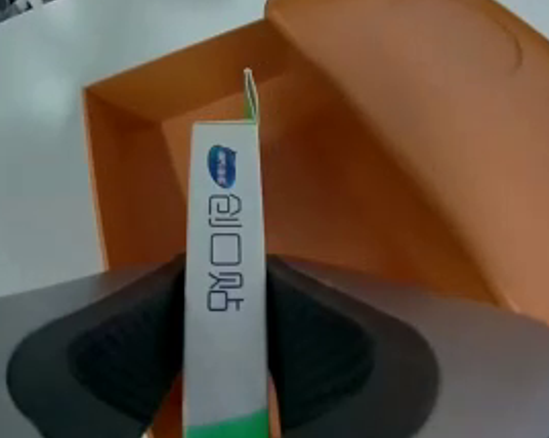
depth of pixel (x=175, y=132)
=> 0.22m
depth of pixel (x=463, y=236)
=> 0.14m
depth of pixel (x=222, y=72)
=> 0.21m
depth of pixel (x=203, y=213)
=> 0.10m
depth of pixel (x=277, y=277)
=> 0.11m
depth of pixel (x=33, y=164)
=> 0.22m
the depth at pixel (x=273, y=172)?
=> 0.22m
